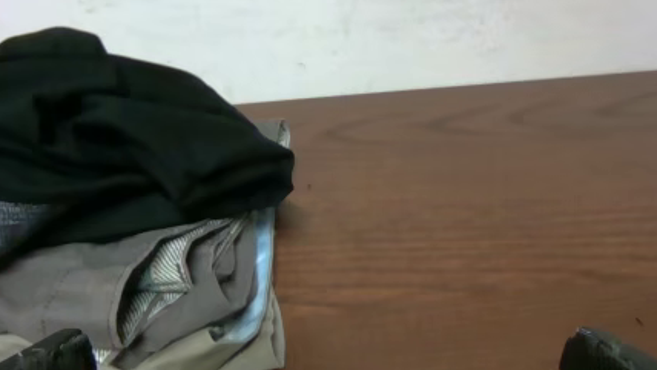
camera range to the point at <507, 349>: 12 inches
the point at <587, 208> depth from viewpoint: 16 inches
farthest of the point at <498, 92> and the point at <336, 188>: the point at <498, 92>
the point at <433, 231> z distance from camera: 15 inches
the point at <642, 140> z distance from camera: 19 inches
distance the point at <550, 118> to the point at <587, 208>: 7 inches
